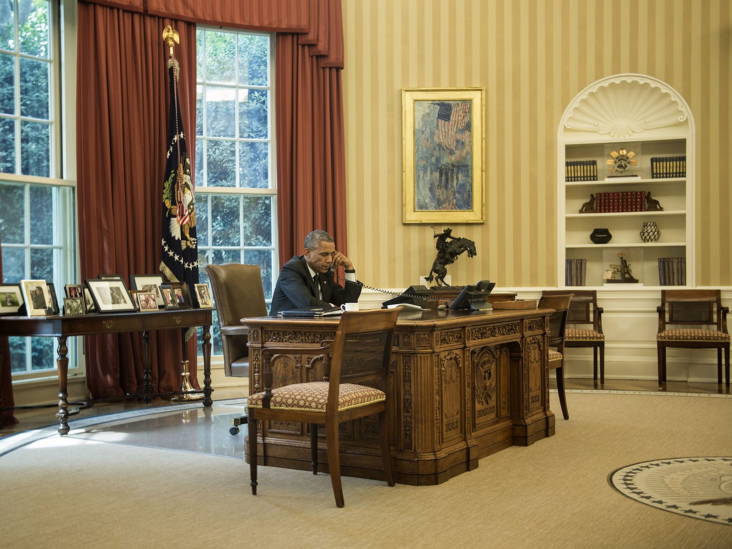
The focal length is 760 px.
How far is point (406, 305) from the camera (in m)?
4.531
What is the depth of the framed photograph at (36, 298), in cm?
535.9
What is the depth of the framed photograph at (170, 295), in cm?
615.2
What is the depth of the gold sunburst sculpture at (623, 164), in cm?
769.1
